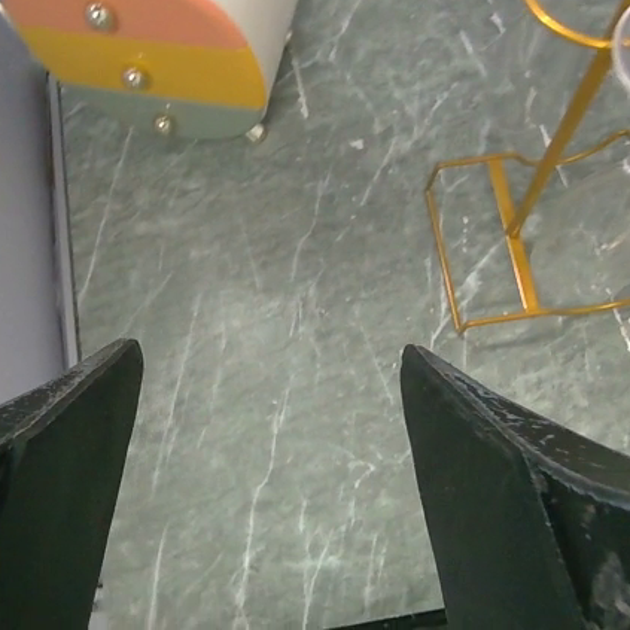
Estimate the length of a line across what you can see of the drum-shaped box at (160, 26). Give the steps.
True size: about 24.4 cm
Opposite edges: (14, 26), (289, 26)
Size in the image = 289 - 14 = 275 px
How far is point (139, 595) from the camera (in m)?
0.512
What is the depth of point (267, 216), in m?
0.601
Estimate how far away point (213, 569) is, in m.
0.511
